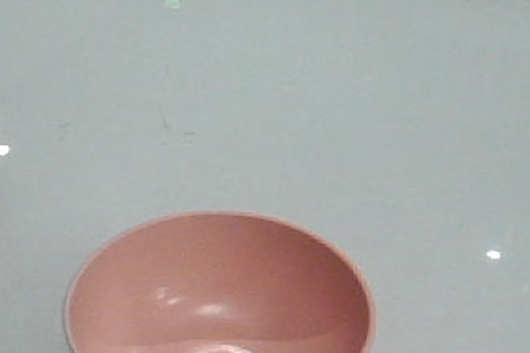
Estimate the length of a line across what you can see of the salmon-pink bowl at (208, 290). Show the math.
True size ~ 13.4 cm
Edges: (64, 314), (373, 314)
Size in pixels = 373 - 64 = 309 px
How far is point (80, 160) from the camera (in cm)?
54.8
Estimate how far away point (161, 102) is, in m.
0.619
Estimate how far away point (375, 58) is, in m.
0.681
